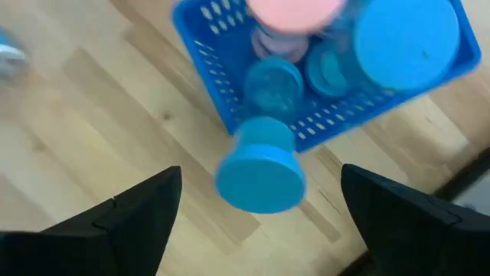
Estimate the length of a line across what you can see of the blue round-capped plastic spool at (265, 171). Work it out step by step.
Real span ≈ 4.2 cm
Edge pixels: (247, 210), (287, 128)
Span in pixels = sqrt((287 - 247)^2 + (210 - 128)^2) = 91 px
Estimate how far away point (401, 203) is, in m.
0.073
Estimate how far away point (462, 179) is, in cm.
19.9
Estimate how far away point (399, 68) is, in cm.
10.3
